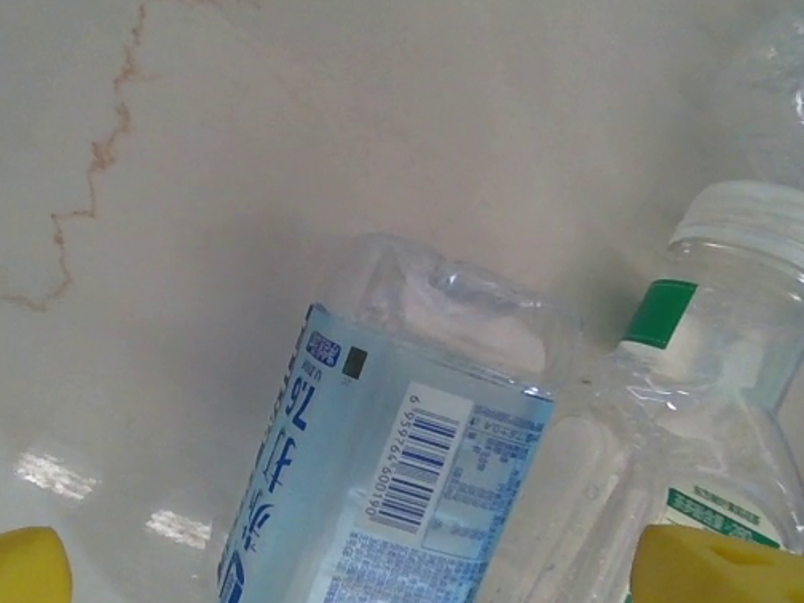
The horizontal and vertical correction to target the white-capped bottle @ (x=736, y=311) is 100mm to the right and 6mm up.
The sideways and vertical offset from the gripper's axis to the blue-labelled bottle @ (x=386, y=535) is 8mm to the right and 21mm down.
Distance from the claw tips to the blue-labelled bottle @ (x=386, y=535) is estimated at 35mm.
